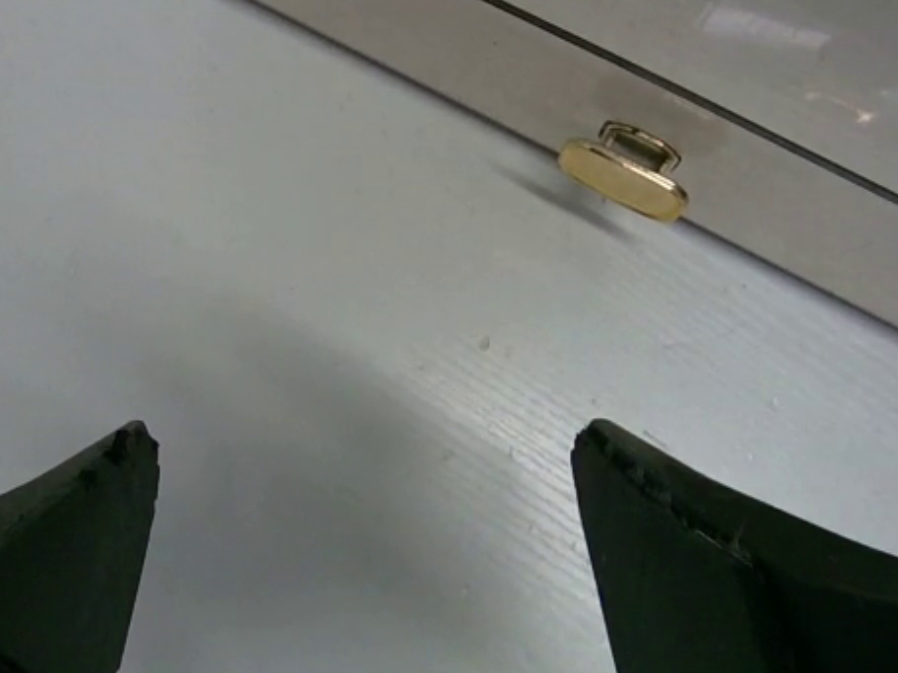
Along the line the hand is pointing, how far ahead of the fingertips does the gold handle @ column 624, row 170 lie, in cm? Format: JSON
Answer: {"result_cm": 9.2}
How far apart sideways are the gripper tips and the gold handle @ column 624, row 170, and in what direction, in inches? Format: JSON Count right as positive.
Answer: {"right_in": 2.9}
